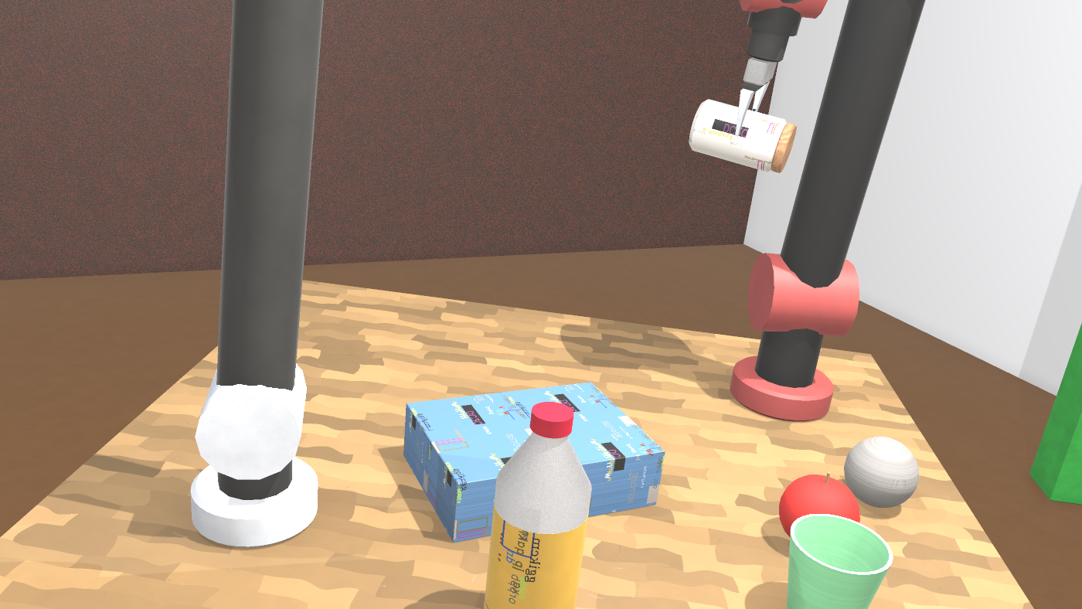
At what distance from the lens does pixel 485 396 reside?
919mm

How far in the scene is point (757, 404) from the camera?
1078 millimetres

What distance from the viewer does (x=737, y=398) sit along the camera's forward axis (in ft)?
3.62

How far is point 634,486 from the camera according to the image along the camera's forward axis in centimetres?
84.9

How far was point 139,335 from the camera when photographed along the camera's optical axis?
320.1cm

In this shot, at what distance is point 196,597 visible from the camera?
68.4 cm

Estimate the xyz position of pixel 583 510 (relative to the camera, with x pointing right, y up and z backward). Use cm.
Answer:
(3.0, -14.6, -62.4)

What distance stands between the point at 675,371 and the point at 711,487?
28.3 cm

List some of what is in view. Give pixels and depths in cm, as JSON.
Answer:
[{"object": "box", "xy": [494, 429], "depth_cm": 85.5}, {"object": "ball", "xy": [881, 472], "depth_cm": 87.2}]

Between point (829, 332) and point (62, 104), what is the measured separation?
131.03 inches

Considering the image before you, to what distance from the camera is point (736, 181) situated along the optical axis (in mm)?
5012

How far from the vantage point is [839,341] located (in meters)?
3.86

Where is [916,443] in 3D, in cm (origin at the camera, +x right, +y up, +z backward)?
(45.0, -16.7, -105.2)

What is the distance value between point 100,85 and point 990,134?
364.6 centimetres

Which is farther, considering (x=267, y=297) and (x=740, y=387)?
(x=740, y=387)

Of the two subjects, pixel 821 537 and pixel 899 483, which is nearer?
pixel 821 537

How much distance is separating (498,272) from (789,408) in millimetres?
3256

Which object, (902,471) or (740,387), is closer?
(902,471)
